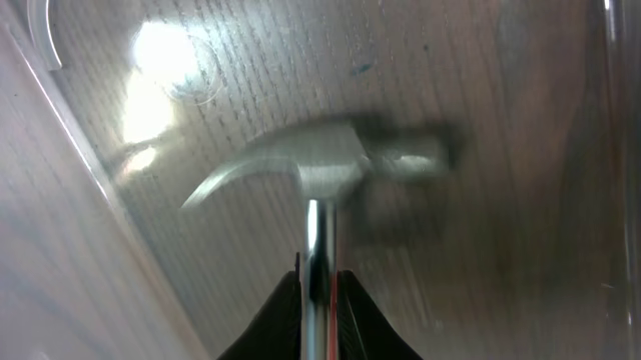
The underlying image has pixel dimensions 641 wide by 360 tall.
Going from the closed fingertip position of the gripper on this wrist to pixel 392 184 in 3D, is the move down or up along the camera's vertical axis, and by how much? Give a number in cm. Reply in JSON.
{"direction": "up", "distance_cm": 3.3}

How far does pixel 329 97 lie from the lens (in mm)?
94

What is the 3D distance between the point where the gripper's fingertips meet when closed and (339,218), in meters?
0.024

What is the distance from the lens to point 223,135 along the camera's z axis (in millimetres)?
103

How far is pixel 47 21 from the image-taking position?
0.098m

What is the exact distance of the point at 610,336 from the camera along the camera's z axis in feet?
0.362

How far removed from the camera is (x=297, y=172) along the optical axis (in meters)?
0.095

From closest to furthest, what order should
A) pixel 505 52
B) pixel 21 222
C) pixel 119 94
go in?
pixel 505 52 → pixel 119 94 → pixel 21 222

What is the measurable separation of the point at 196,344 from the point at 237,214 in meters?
0.070

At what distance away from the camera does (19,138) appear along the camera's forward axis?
11.5 cm

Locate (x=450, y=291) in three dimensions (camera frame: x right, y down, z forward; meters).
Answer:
(0.046, 0.039, 0.112)

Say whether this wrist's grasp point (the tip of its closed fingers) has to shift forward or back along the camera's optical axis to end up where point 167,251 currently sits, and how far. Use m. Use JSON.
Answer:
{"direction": "forward", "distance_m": 0.029}

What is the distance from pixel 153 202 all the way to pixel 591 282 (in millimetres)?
150

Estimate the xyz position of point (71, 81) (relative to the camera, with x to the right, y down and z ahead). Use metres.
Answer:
(-0.080, -0.032, 0.104)

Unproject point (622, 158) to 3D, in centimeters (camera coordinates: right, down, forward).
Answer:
(8.5, -0.6, 9.0)

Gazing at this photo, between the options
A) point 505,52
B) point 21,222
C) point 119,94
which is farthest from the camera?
point 21,222

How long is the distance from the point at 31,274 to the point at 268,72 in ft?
0.455

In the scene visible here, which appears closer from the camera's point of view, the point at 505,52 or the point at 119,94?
the point at 505,52

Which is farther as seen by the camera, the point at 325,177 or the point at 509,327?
the point at 509,327

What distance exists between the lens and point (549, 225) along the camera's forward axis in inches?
3.89

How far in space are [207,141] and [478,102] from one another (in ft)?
0.268

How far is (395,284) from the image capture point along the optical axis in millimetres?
113

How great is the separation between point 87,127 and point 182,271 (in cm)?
6.2

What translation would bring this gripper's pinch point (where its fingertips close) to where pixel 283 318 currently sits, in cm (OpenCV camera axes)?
(-0.7, -0.5, -2.7)

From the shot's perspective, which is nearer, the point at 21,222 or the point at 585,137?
the point at 585,137

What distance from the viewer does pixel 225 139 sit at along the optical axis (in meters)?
0.103

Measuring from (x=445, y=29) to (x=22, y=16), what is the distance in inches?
4.91
